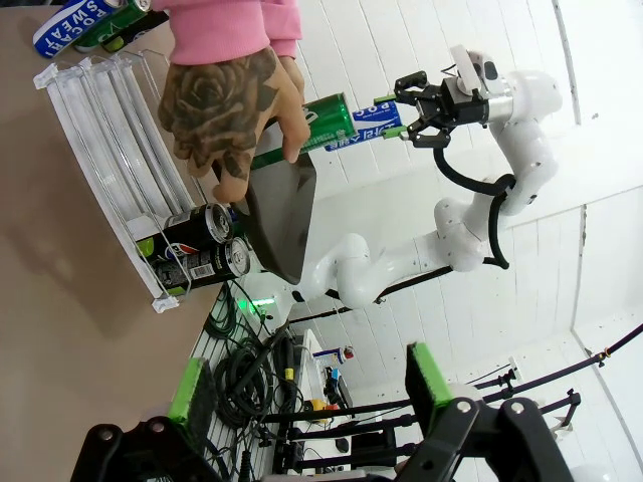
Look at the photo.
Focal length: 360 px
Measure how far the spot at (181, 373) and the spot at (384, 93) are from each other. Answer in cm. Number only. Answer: 174.5
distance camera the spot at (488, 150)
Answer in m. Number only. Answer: 1.846
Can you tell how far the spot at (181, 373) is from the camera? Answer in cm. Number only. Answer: 50.3
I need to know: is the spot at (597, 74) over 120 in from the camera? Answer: Nope
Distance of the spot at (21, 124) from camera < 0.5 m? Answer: Yep
